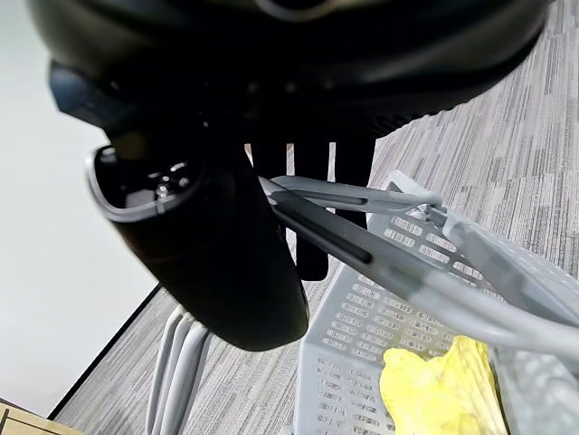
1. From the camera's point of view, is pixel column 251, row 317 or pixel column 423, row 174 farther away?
Pixel column 423, row 174.
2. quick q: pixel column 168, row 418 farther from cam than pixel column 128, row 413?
No.
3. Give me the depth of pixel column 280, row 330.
8.5 cm.
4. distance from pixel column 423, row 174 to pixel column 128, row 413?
181.6 cm.
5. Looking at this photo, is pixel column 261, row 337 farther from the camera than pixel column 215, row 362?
No.
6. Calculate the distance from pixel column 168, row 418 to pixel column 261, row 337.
5.2 cm.
